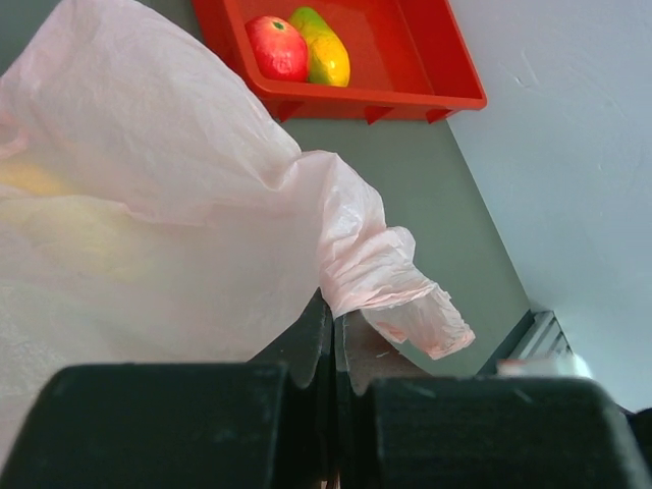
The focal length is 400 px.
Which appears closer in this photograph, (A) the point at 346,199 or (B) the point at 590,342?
(A) the point at 346,199

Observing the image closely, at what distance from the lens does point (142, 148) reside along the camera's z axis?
0.229 meters

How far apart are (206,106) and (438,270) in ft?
1.395

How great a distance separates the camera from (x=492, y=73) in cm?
66.0

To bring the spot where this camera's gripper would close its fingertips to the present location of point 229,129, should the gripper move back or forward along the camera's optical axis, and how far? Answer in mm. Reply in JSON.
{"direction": "forward", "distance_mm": 60}

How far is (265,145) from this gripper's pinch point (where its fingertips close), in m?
0.098

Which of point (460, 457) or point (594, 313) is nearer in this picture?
point (460, 457)

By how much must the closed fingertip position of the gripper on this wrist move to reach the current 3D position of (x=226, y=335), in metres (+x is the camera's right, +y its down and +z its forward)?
(-0.077, 0.046, 0.138)

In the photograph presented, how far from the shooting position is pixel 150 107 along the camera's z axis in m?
0.217

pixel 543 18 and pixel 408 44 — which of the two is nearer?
pixel 543 18

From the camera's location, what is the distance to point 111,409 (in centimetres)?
3.3

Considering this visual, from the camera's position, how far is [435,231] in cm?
58.1

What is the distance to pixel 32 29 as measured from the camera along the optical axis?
0.316 metres

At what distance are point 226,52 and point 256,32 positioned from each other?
0.034m

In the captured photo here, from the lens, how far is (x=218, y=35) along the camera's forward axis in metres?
0.381

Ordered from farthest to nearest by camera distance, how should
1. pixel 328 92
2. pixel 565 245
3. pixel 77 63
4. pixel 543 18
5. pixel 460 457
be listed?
pixel 565 245 → pixel 543 18 → pixel 328 92 → pixel 77 63 → pixel 460 457

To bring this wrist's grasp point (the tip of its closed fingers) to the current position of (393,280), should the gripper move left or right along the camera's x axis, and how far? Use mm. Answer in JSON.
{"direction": "right", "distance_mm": 21}

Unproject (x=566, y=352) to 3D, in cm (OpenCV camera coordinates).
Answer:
(43.1, 19.7, 72.0)

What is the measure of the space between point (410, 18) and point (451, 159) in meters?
0.256

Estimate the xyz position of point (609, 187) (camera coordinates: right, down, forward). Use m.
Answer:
(0.425, -0.087, 0.601)

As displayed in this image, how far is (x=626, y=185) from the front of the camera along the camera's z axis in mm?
586

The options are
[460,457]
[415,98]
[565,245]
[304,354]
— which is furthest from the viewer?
[565,245]

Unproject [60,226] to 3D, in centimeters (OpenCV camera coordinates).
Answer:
(-17.8, -1.2, 25.8)

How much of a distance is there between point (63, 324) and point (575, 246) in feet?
2.339

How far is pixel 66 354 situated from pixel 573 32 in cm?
71.8

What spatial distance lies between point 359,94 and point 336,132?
0.080m

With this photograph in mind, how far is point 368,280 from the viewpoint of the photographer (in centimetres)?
13.6
